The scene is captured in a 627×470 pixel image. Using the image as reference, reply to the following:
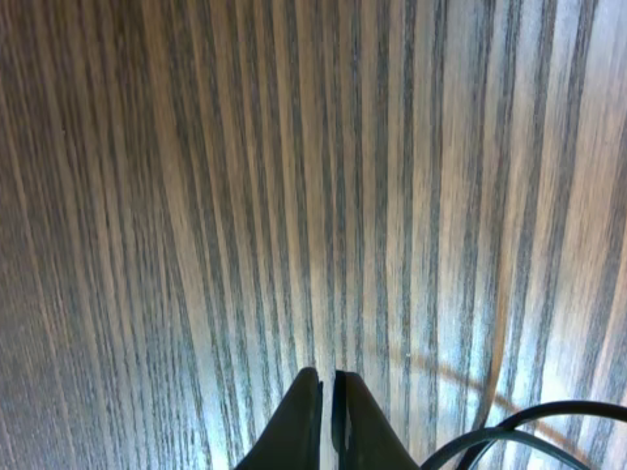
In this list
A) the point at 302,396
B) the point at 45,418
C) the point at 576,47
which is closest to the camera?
the point at 302,396

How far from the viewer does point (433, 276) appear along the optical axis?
0.117 meters

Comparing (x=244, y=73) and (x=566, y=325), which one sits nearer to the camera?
(x=244, y=73)

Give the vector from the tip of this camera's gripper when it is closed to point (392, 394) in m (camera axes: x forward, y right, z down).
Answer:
(0.035, 0.021, 0.015)

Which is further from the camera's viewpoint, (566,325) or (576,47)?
(566,325)

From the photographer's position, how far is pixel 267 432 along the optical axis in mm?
65

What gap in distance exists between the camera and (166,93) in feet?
0.318

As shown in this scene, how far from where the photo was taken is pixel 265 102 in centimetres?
9.9

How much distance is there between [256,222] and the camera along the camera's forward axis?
108mm

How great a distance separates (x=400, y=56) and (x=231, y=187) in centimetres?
5.1

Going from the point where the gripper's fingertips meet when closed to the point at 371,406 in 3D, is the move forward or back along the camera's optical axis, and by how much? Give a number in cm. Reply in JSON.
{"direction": "back", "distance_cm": 2.2}

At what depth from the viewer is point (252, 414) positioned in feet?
0.420

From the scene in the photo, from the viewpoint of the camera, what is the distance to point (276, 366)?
0.123 meters

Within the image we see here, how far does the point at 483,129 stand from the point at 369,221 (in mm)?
37

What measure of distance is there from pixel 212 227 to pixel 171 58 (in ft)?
0.131

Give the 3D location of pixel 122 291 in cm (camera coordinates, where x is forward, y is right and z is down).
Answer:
(11.2, -5.0, 1.5)

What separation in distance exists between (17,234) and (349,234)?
0.081 meters

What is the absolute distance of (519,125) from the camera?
10.5cm

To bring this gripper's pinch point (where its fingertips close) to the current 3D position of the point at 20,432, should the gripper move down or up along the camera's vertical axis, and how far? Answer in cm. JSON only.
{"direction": "down", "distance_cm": 2.2}

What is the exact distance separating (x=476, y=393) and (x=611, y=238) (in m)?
0.062

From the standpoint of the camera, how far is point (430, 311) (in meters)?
0.121

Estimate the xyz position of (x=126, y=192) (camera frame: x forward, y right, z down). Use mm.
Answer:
(104, -45, -10)

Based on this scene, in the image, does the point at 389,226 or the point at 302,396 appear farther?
the point at 389,226

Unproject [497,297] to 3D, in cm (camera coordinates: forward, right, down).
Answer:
(12.1, 5.4, 1.8)

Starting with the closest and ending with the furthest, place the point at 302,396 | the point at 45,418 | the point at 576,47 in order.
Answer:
the point at 302,396
the point at 576,47
the point at 45,418

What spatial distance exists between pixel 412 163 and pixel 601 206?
0.187ft

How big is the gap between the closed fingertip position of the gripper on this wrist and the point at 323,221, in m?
0.041
